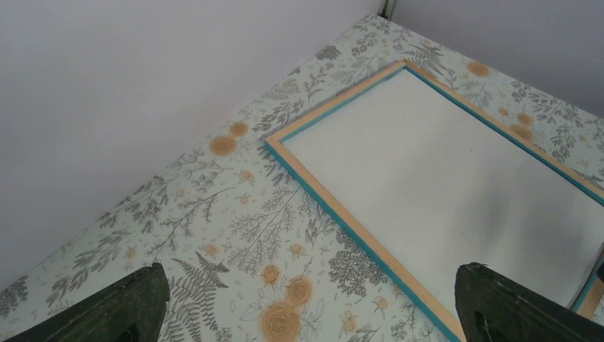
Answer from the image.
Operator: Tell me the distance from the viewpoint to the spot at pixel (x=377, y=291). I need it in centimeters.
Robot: 36.9 cm.
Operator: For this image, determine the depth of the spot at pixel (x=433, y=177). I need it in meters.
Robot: 0.469 m.
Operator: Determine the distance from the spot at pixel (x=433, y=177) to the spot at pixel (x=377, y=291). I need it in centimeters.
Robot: 20.0 cm.
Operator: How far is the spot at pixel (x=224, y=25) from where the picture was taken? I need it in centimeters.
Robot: 38.0 cm.
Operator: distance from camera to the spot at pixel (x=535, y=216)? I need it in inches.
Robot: 17.4 in.
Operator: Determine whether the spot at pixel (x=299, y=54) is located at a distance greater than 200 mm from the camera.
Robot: Yes.
